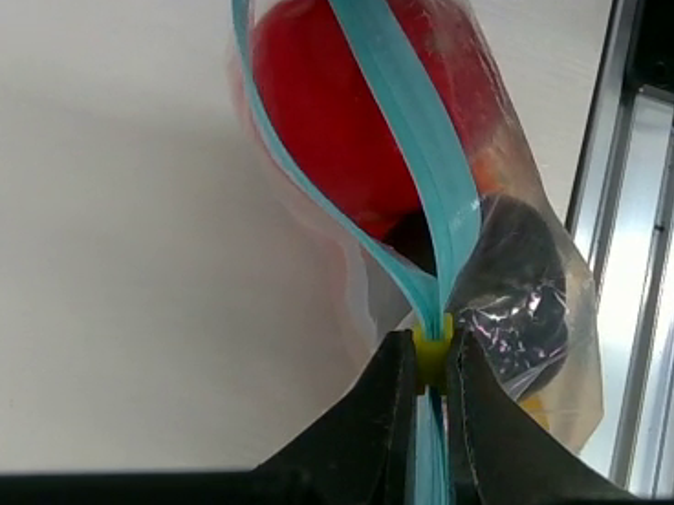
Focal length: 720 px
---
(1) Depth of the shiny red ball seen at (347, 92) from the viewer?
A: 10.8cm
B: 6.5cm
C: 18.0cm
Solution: C
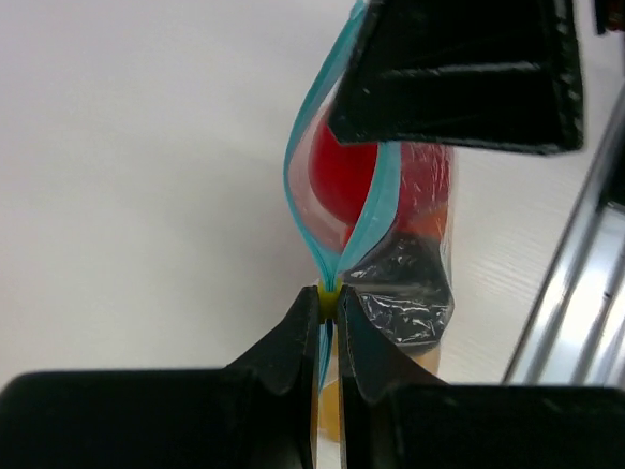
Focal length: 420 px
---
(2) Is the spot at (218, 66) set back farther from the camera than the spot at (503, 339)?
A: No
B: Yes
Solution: B
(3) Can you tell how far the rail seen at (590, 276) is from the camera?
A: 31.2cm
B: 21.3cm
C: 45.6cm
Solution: A
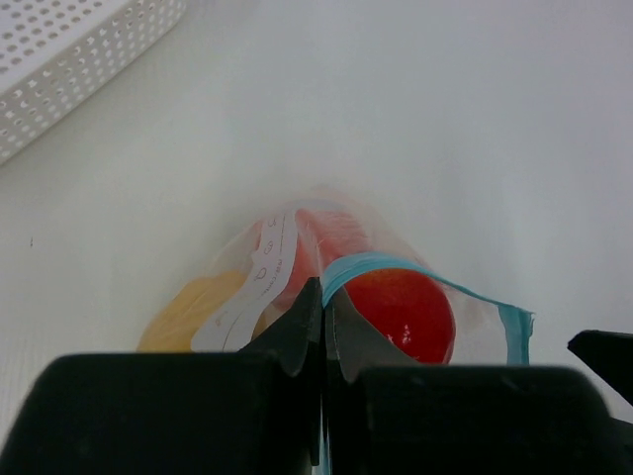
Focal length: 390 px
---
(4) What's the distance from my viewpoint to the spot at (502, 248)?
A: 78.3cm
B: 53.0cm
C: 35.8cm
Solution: C
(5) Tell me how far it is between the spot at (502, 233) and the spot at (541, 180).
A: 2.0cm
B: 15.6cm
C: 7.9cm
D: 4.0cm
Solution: C
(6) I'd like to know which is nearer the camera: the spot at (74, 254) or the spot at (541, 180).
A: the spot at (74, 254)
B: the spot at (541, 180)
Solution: A
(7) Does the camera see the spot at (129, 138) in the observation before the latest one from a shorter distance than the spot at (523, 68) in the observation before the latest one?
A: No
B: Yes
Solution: A
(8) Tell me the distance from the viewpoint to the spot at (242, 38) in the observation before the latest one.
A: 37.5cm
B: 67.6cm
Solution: A
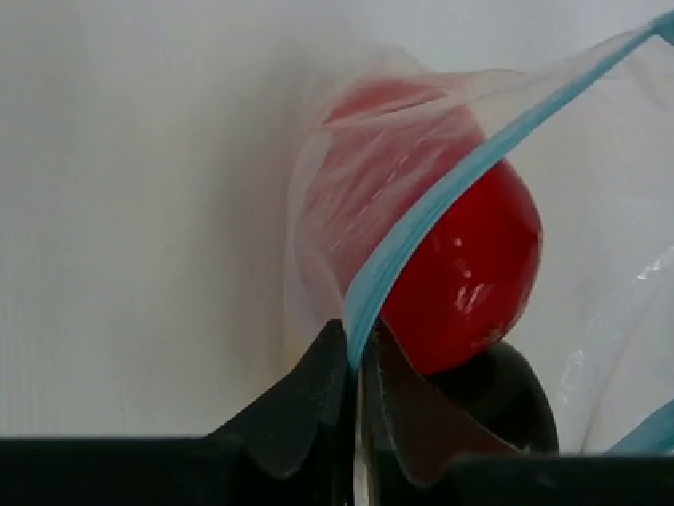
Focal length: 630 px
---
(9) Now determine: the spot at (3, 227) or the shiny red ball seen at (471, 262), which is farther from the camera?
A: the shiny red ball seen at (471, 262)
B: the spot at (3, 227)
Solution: B
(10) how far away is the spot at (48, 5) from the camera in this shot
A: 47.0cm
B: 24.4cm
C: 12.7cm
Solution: B
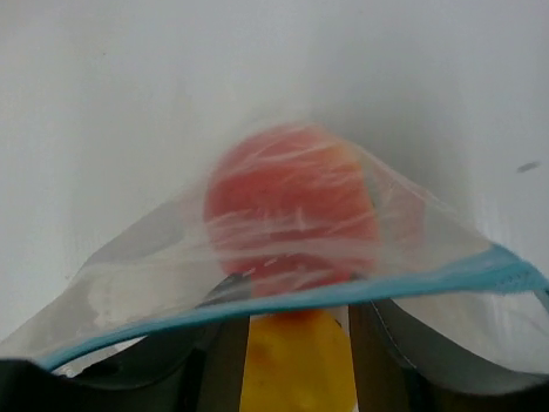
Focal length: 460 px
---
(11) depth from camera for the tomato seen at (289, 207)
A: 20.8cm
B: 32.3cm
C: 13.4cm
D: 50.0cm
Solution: A
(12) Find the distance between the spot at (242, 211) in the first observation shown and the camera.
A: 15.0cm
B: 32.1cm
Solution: B
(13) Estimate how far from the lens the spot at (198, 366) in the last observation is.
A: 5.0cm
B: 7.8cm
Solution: B
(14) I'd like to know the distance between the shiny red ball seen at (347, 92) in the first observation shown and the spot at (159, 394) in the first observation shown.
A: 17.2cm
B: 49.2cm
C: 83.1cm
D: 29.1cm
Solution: A
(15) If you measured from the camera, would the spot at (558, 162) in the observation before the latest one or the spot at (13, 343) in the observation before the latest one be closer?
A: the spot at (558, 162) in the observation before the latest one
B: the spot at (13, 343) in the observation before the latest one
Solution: B
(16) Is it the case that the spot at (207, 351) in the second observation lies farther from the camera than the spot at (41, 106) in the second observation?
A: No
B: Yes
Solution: A
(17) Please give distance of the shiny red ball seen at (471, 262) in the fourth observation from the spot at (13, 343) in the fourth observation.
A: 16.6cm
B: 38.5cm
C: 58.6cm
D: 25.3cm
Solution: A
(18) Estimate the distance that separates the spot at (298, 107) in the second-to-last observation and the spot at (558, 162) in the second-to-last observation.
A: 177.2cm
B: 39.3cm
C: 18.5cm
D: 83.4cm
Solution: C
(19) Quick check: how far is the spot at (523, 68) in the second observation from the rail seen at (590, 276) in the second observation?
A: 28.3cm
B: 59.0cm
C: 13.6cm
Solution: A
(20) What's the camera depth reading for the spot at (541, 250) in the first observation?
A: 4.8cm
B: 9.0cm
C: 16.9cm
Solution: C
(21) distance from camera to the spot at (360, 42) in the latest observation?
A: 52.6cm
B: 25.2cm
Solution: B
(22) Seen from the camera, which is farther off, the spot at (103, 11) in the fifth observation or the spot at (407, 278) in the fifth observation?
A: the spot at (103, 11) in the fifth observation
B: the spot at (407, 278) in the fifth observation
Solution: A
